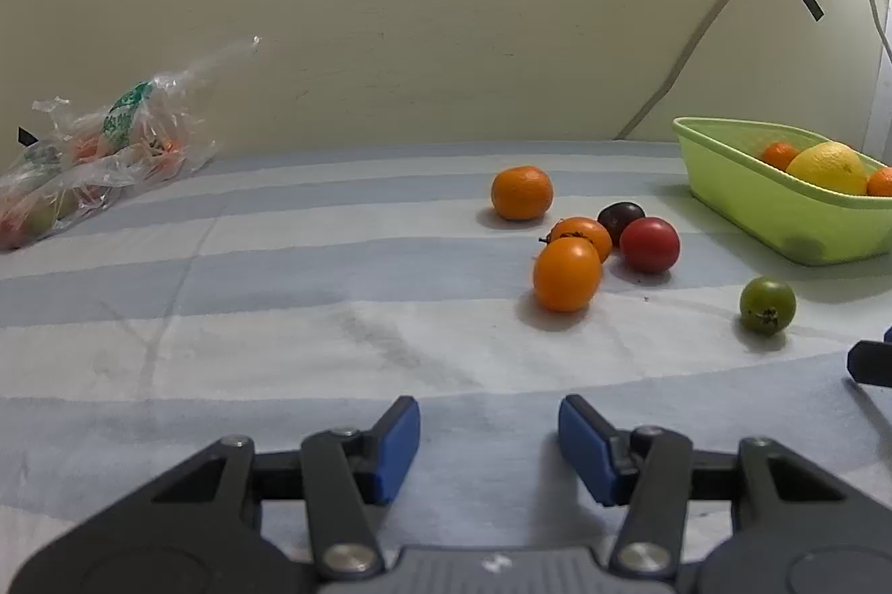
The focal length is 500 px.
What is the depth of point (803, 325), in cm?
21.9
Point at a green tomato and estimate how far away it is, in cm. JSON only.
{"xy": [768, 305], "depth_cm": 20.3}
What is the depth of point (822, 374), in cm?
18.8
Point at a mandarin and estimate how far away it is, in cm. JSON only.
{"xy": [522, 192], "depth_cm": 29.1}
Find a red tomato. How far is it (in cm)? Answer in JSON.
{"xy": [649, 245], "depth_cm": 24.4}
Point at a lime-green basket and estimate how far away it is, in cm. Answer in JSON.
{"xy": [787, 221], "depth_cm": 26.1}
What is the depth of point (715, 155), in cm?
30.3
